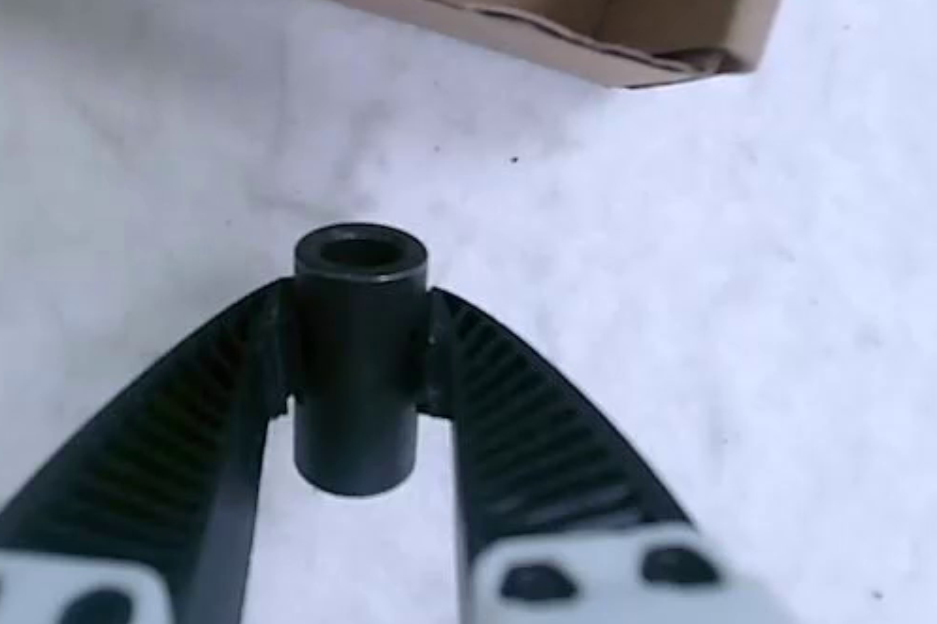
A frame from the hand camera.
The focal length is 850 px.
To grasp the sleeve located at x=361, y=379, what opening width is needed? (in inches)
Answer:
It's about 0.8 in across.
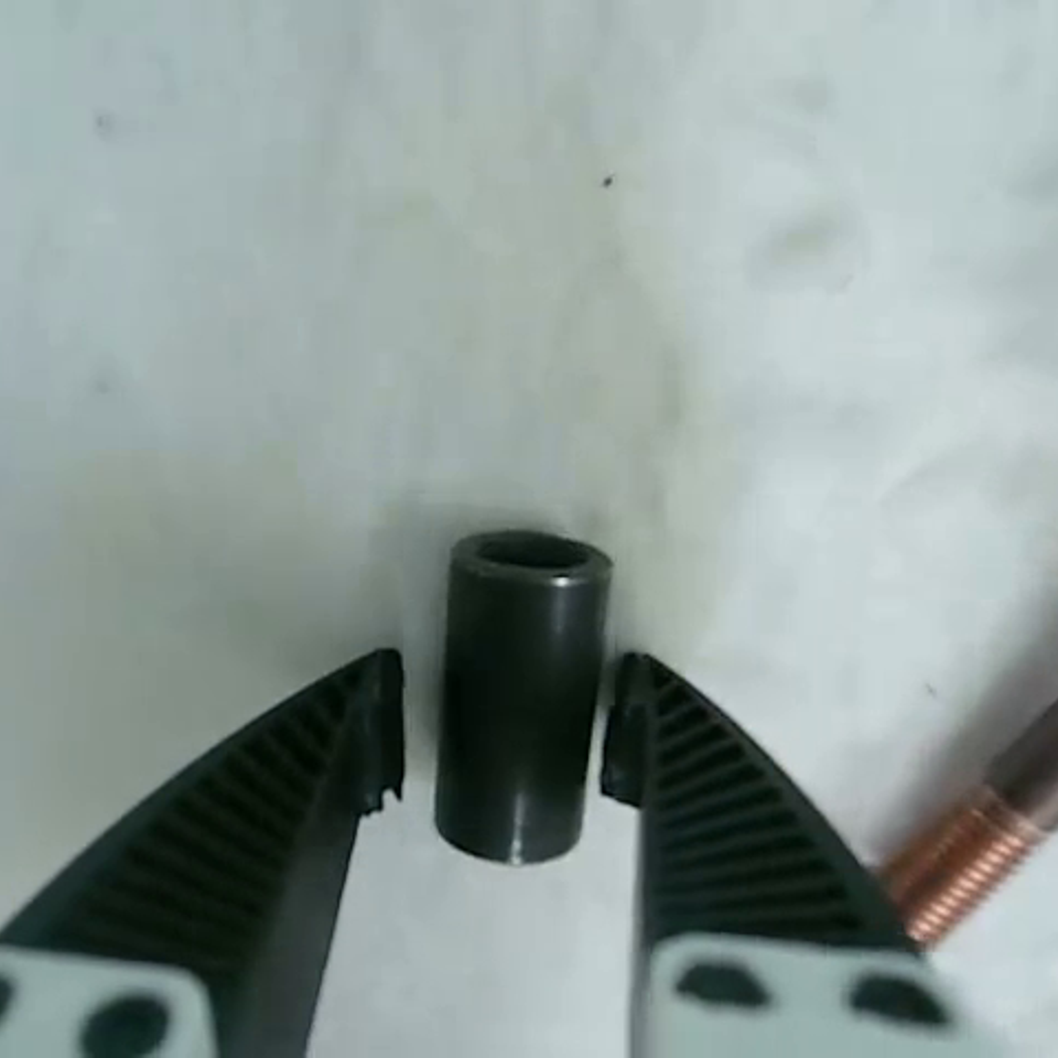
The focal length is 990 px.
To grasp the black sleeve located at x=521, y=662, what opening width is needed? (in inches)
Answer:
It's about 0.8 in across.
